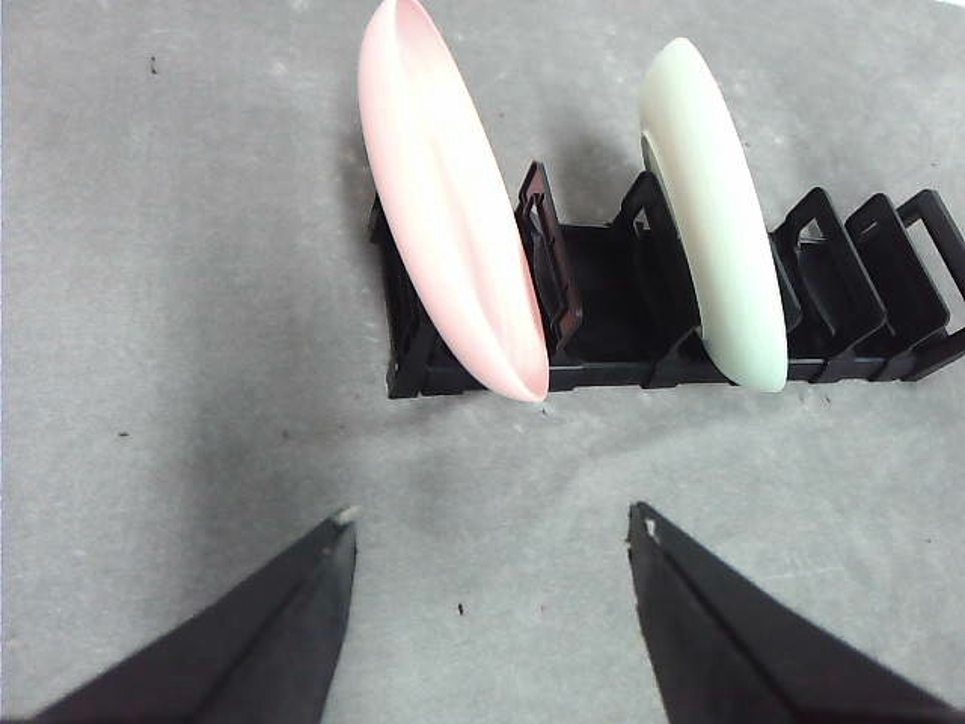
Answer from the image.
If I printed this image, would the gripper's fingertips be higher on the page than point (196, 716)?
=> yes
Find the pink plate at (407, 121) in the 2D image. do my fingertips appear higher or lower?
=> lower
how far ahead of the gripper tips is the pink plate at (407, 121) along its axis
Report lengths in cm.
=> 17.1
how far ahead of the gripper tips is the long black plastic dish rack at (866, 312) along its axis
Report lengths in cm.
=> 30.5
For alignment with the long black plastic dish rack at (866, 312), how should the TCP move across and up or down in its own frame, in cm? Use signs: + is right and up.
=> [+22.9, -4.9]
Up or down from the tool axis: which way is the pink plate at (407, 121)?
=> up
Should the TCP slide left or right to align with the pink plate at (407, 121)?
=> left
